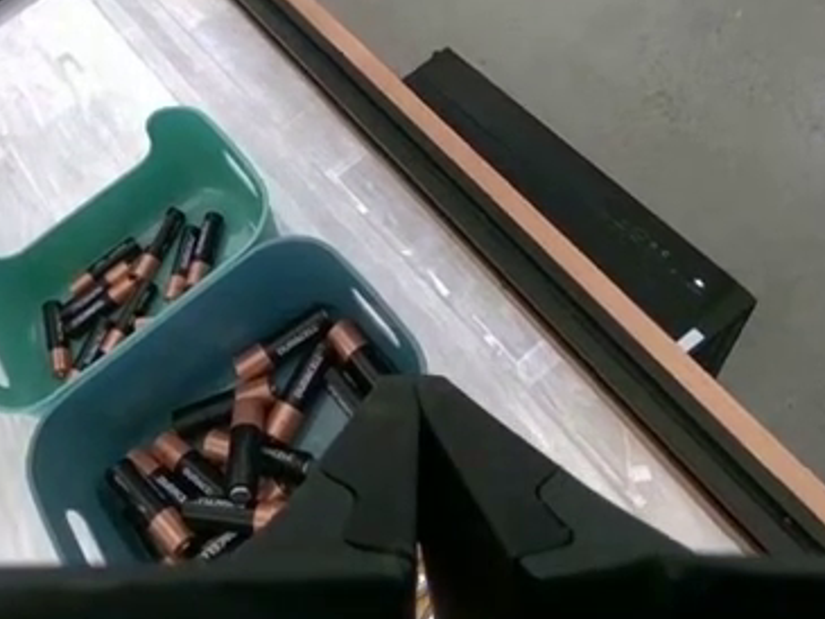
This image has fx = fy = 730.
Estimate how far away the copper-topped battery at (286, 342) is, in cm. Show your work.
Real span ≈ 5.0 cm
Edges: (236, 374), (328, 317)
Span in the image = √((328 − 236)² + (374 − 317)²) = 108 px
Depth = focal length × real span / span in the image = 730 × 5.0 / 108 = 33.8 cm
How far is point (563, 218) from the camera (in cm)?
76.3
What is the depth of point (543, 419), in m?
0.311
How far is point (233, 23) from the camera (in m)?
0.468
